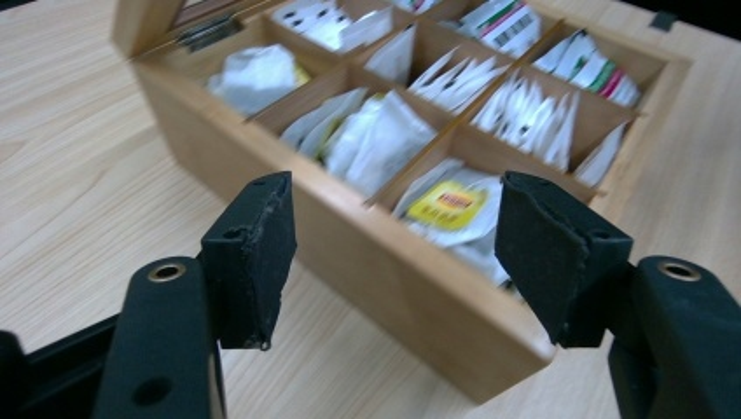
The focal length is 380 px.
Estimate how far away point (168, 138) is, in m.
0.227
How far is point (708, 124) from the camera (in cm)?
31.3
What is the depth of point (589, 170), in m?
0.188
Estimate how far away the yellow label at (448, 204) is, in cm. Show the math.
Real size ≈ 2.5 cm
Edge pixels: (423, 197), (477, 214)
Size in pixels = √((477 − 423)² + (214 − 197)²) = 57 px
Distance = focal length × real size ÷ size in pixels = 380 × 2.5 ÷ 57 = 16.7 cm
